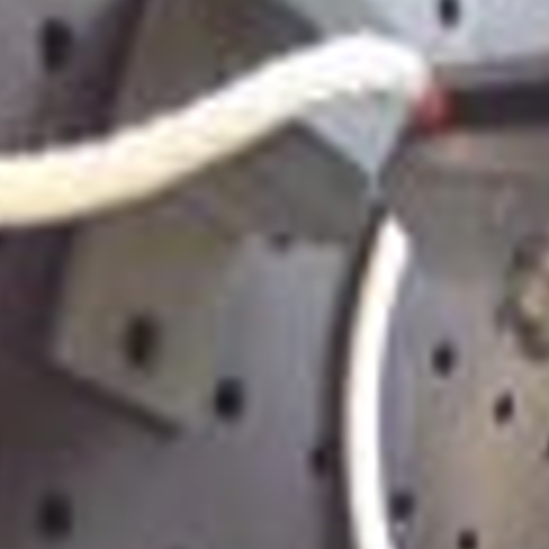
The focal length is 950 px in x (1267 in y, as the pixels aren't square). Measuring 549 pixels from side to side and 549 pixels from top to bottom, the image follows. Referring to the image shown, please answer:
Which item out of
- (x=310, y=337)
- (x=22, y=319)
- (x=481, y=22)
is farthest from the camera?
(x=481, y=22)

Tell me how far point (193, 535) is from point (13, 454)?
0.118 feet

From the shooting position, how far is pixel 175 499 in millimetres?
157

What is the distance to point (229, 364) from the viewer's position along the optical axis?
0.533 feet

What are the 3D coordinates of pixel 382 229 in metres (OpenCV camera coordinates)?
(0.021, -0.006, 0.182)

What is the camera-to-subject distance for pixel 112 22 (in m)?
0.14

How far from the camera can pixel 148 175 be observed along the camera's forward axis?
114mm

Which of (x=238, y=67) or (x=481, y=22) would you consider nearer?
(x=238, y=67)

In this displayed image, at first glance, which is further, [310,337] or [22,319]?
[310,337]

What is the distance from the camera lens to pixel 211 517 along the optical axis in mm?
163

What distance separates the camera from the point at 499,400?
217 millimetres

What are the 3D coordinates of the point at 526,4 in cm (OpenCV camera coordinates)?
(5.7, -4.5, 20.6)

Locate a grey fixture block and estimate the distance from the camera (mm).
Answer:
[220,13], 141 mm

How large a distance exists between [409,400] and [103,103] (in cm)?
8.2

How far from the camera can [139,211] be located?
0.14 meters

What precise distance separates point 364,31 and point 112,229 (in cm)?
4.4

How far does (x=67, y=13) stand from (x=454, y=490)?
4.55 inches

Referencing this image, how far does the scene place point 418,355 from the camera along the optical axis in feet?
0.63
